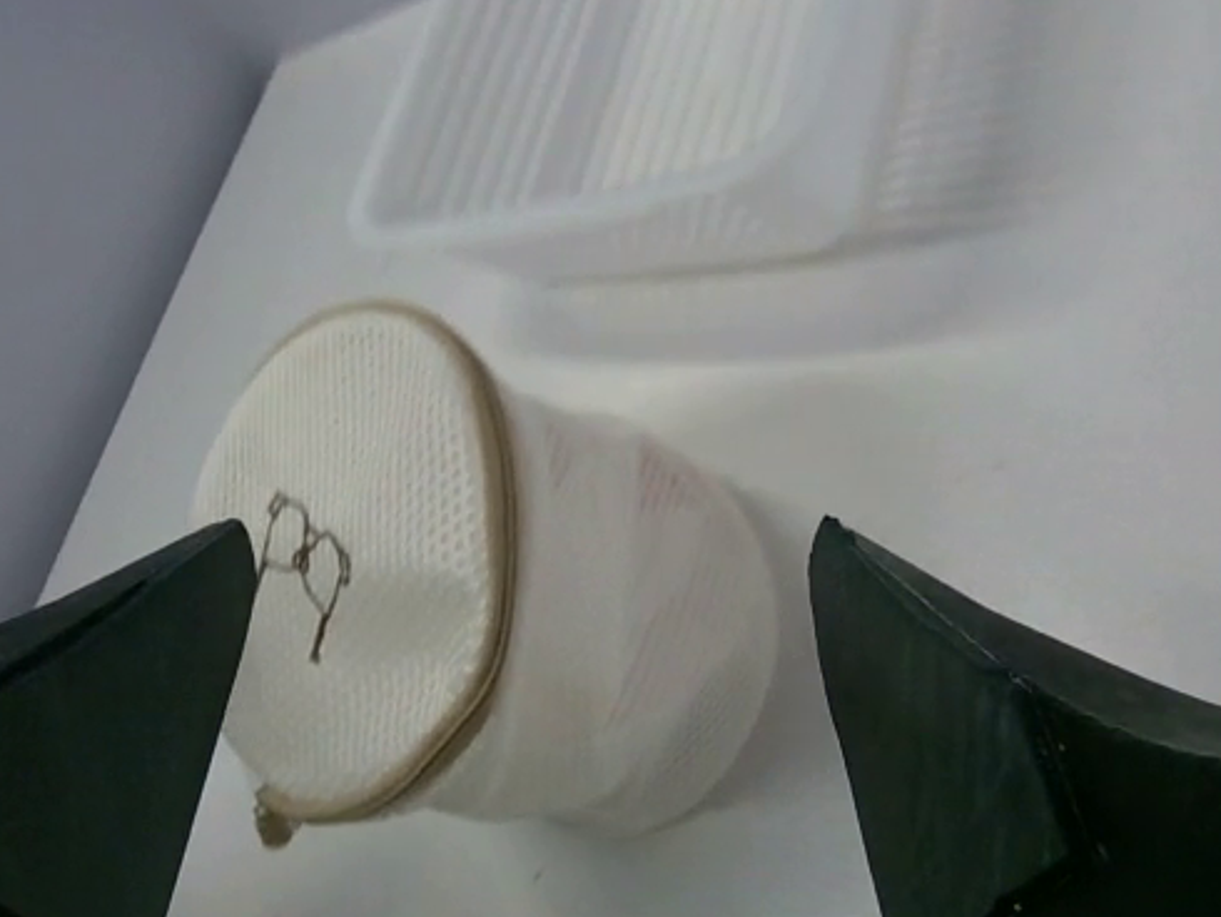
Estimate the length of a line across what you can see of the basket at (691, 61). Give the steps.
Actual span ≈ 25.0 cm
Opposite edges: (412, 57), (898, 57)
Span in the image = 898 - 412 = 486 px
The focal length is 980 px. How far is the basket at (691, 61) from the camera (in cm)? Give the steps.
Depth = focal length × actual span / span in the image = 980 × 25.0 / 486 = 50.4 cm
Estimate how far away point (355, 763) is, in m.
0.271
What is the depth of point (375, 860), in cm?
44.8
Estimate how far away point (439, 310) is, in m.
0.596
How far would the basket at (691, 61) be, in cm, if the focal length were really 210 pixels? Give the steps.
Depth = focal length × actual span / span in the image = 210 × 25.0 / 486 = 10.8 cm
